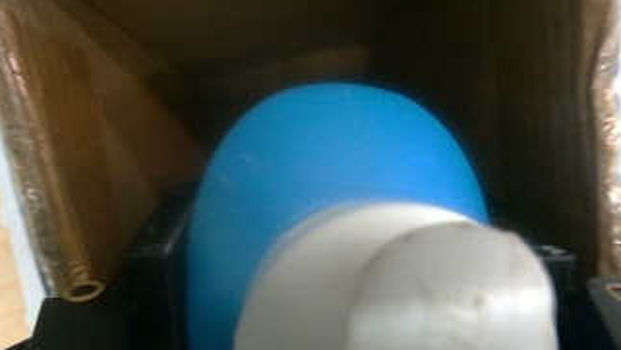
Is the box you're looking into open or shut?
It's open.
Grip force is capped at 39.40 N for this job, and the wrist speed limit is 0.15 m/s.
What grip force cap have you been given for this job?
39.40 N
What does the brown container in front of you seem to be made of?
It seems to be made of cardboard.
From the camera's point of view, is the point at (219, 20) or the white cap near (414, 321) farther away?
Out of the white cap near (414, 321) and the point at (219, 20), the one further from the camera is the point at (219, 20).
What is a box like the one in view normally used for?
It's normally used for storing, packing or shipping things.
